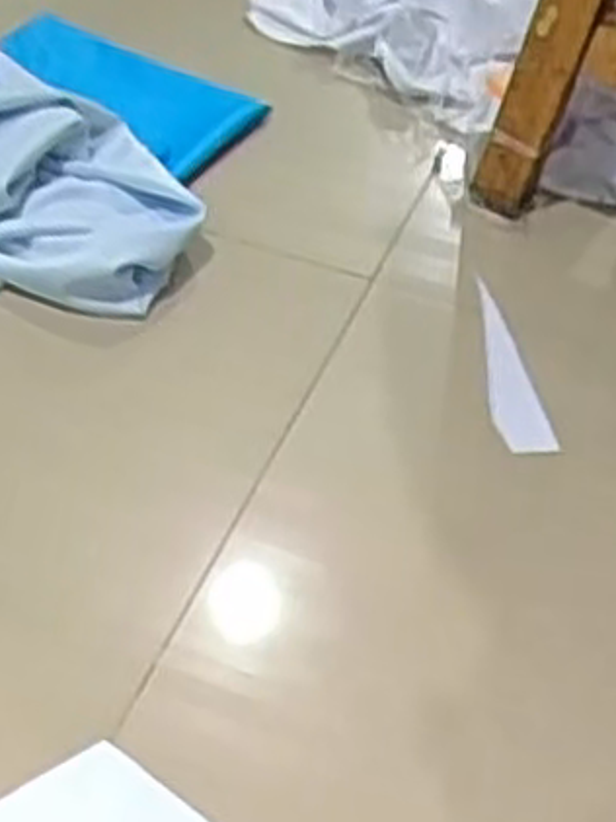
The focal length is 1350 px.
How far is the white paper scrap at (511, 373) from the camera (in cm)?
72.9
